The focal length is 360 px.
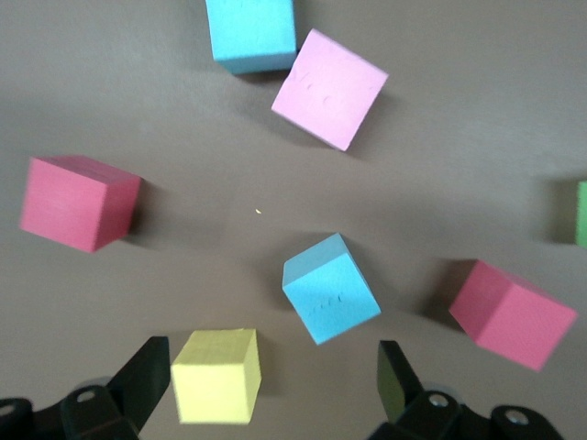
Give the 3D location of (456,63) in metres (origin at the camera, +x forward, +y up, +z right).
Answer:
(0.298, 0.136, 0.135)

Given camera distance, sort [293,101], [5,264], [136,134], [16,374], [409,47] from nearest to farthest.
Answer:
[293,101] < [409,47] < [136,134] < [5,264] < [16,374]

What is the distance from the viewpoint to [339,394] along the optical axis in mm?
374

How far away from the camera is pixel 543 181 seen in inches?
12.58

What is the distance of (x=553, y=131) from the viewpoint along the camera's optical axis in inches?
12.18

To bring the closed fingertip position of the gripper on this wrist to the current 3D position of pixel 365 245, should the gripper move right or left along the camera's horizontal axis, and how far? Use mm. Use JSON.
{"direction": "right", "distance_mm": 76}

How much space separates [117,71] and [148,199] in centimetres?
11.3

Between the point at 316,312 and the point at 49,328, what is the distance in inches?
11.17

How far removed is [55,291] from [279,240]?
0.233m

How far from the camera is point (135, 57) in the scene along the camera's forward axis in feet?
0.993

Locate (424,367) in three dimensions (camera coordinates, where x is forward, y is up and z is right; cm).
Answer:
(36.5, -14.8, 13.2)

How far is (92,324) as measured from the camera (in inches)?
14.22

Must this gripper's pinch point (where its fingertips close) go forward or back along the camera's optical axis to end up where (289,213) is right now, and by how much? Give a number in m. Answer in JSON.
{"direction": "forward", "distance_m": 0.167}

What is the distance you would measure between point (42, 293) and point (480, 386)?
1.508 feet

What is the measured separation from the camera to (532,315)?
11.26 inches

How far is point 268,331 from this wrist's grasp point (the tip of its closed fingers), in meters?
0.201

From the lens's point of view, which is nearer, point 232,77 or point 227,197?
point 232,77

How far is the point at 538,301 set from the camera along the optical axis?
0.283 metres

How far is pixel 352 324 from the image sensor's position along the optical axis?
29.0cm

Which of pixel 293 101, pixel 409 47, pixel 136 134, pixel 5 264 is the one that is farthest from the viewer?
pixel 5 264

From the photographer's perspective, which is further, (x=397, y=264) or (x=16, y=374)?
(x=16, y=374)

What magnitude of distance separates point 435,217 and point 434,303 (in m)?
0.087

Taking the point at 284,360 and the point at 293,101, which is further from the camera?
the point at 284,360

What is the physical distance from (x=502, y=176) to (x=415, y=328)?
16.6 centimetres

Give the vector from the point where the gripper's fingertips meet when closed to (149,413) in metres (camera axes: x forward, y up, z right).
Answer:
(-0.031, -0.010, -0.045)

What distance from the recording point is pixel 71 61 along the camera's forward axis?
30.4 cm

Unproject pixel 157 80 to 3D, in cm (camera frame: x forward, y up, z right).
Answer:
(30.7, 12.5, -12.1)
